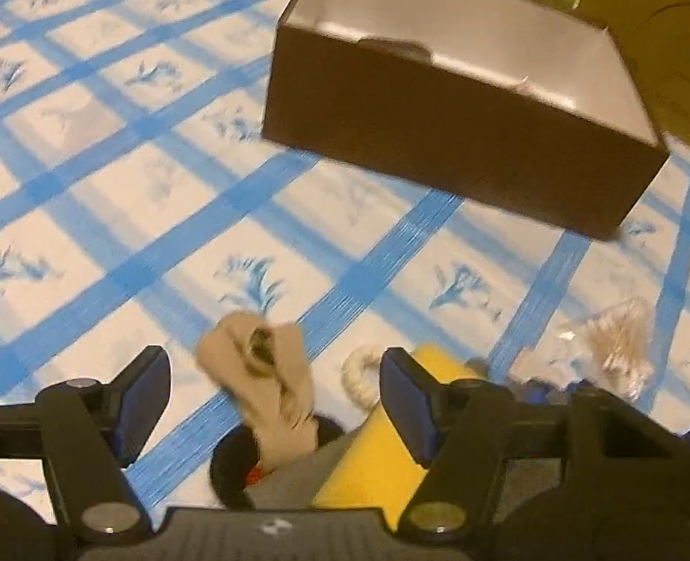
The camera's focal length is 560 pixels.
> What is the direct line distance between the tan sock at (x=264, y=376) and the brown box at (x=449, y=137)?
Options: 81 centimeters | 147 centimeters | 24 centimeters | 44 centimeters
24 centimeters
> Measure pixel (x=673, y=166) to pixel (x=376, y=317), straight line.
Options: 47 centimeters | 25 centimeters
47 centimeters
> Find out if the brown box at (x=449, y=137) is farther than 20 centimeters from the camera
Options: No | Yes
Yes
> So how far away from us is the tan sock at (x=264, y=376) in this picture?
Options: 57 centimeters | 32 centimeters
32 centimeters
